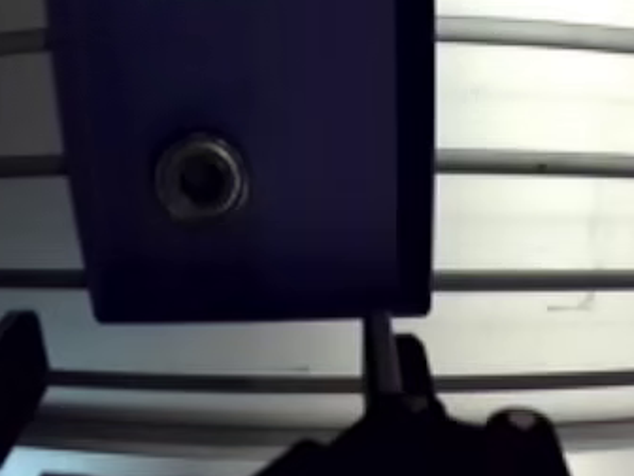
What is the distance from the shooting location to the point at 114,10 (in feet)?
0.794

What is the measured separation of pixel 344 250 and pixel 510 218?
67 mm

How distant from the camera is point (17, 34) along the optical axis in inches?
10.11

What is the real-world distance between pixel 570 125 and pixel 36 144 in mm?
207

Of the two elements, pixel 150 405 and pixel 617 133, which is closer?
pixel 617 133

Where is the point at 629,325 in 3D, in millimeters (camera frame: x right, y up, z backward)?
(137, -38, -295)

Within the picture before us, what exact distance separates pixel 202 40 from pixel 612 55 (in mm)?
151

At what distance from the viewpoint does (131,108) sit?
256 millimetres

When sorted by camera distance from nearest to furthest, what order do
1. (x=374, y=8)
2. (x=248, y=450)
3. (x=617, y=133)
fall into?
(x=374, y=8) → (x=617, y=133) → (x=248, y=450)

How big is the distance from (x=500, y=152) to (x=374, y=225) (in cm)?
5.6

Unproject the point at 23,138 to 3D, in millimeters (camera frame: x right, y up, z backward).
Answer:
(-116, 39, -268)

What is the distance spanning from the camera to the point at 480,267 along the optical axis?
0.937 ft

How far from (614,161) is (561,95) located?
38 mm

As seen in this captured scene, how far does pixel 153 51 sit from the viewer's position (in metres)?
0.248

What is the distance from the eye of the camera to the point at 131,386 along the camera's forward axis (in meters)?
0.314

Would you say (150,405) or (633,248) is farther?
(150,405)

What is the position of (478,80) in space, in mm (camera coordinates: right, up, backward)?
(59, 58, -257)

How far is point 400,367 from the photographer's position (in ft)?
0.470

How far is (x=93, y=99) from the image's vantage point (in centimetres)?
25.4

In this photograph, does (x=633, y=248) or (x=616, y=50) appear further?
(x=633, y=248)

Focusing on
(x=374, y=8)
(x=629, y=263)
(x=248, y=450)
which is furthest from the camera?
(x=248, y=450)

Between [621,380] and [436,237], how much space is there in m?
0.118

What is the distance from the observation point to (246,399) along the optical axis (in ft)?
1.029
